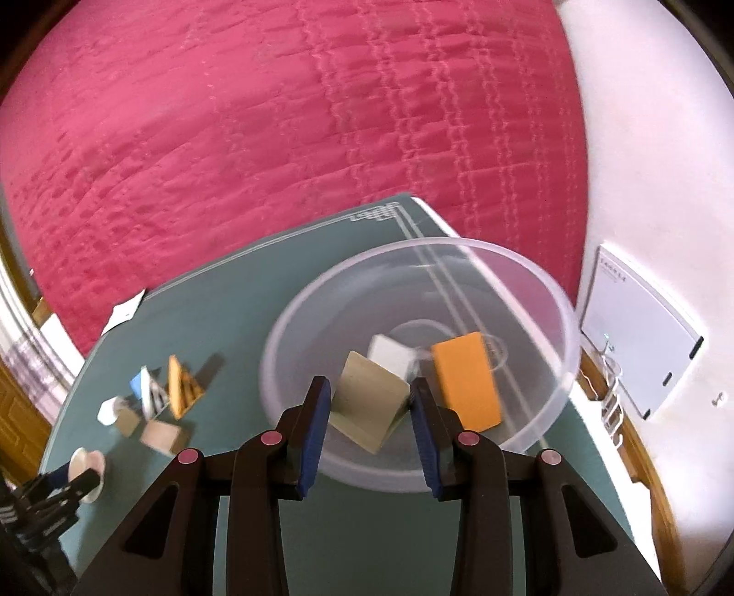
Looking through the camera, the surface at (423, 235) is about 0.36 meters away.
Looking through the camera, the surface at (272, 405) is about 0.16 meters away.
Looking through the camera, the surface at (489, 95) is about 0.40 meters away.
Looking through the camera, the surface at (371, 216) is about 0.45 meters away.
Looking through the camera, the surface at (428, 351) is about 0.21 meters away.
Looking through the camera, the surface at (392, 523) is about 0.12 meters away.
